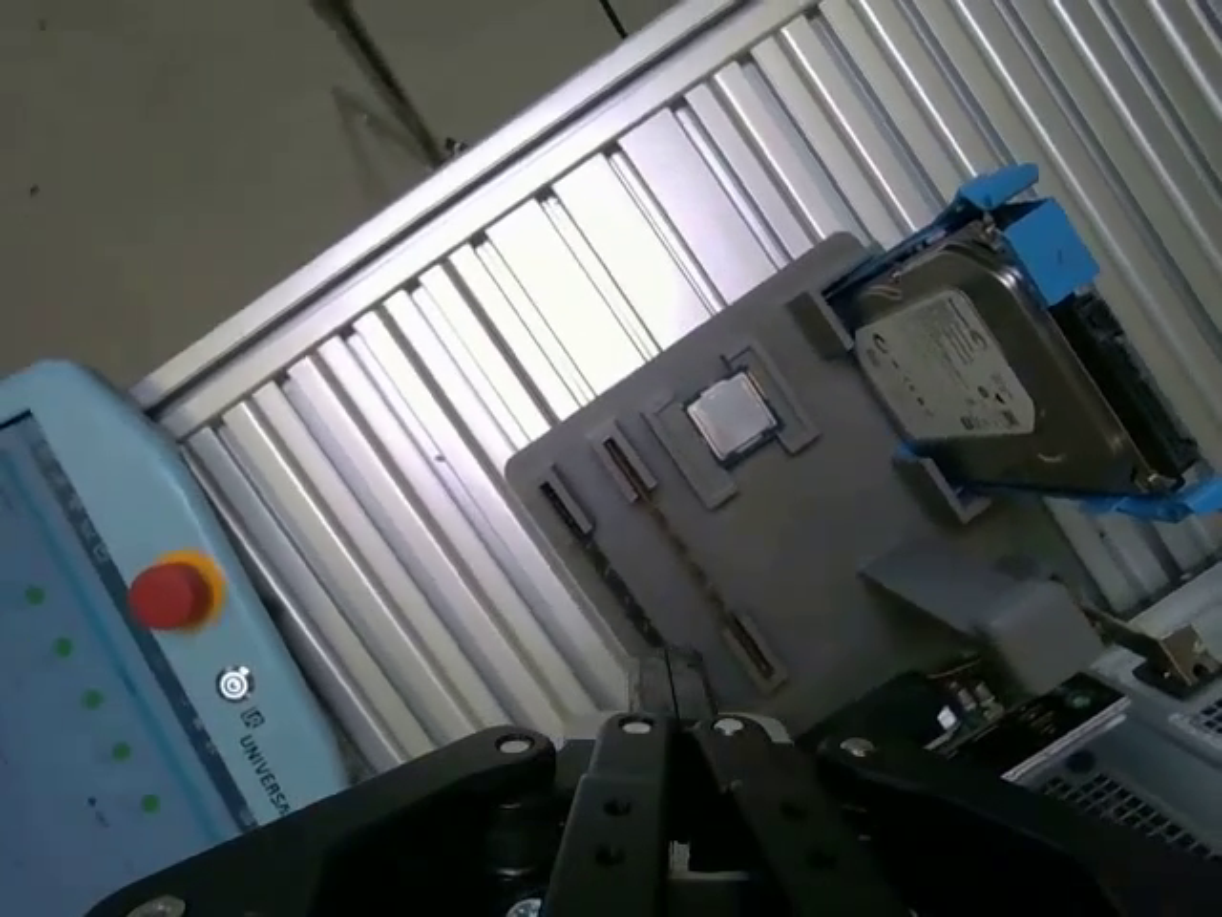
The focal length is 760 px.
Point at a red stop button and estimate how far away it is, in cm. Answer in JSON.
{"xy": [172, 597], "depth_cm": 32.4}
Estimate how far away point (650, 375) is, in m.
0.365
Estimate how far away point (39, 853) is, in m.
0.353
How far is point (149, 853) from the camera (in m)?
0.353
